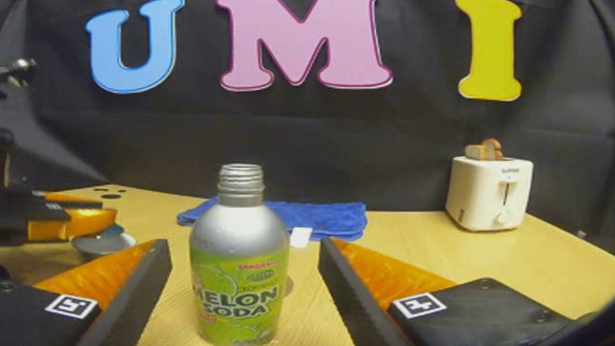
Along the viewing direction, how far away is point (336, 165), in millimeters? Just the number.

617

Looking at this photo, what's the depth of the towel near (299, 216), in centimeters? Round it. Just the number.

57

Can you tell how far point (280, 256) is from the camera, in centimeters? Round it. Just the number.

19

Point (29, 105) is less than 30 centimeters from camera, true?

No.

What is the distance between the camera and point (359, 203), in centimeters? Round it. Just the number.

63

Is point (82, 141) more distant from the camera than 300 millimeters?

Yes.

